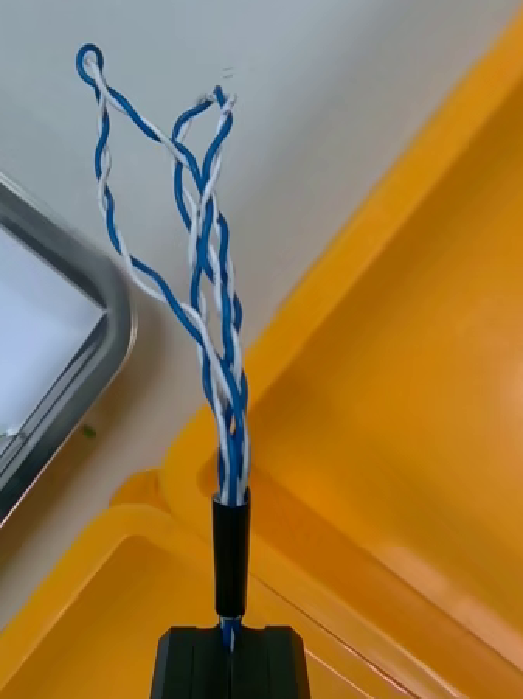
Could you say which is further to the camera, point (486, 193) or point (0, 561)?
point (0, 561)

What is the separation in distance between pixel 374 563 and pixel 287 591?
81mm

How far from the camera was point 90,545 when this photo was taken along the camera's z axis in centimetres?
25.4

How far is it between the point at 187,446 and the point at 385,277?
0.130 m

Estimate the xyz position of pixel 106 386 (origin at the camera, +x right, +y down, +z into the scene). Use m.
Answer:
(-0.072, 0.017, 0.281)

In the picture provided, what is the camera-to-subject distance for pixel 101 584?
12.88 inches

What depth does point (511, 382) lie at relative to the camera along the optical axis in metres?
0.313

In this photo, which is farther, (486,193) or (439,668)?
(486,193)

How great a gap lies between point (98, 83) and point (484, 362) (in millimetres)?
233

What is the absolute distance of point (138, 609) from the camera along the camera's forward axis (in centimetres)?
33.0

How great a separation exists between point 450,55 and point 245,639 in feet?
0.924

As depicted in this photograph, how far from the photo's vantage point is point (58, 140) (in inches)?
11.50

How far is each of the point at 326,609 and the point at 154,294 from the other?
0.165 m

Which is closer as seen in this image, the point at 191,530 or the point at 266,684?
the point at 266,684

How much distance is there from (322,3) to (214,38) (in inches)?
2.05

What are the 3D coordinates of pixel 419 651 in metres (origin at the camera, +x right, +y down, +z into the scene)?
(0.070, 0.133, 0.272)

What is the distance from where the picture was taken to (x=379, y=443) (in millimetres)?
317

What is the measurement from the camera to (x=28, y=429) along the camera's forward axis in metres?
0.311

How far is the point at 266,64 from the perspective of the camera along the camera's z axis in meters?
0.288

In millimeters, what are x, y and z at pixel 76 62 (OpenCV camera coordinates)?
(-88, -136, 286)

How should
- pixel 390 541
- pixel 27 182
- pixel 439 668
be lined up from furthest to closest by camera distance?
pixel 390 541 > pixel 27 182 > pixel 439 668

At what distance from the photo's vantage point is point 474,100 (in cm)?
22.8

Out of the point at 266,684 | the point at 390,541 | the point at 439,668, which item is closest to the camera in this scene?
the point at 266,684
